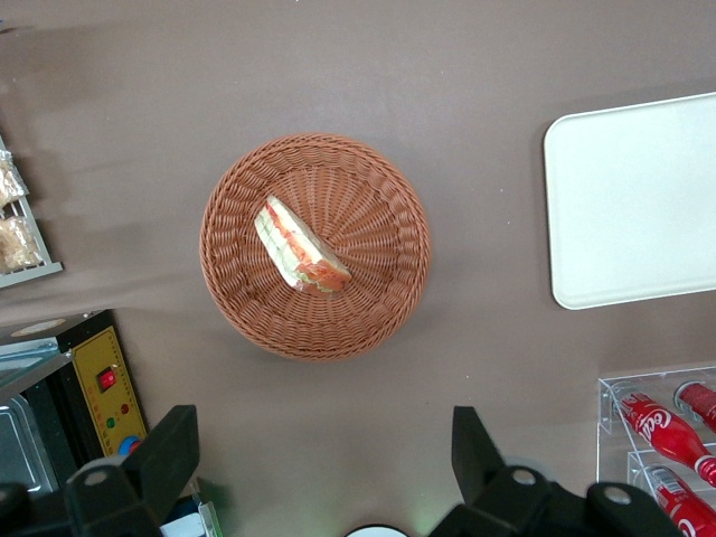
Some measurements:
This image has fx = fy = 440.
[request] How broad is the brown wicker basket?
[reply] 29.1cm
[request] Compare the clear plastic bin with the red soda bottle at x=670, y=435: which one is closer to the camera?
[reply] the red soda bottle
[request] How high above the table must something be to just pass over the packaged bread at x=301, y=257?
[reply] 13.0cm
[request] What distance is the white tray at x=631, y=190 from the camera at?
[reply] 58.4cm
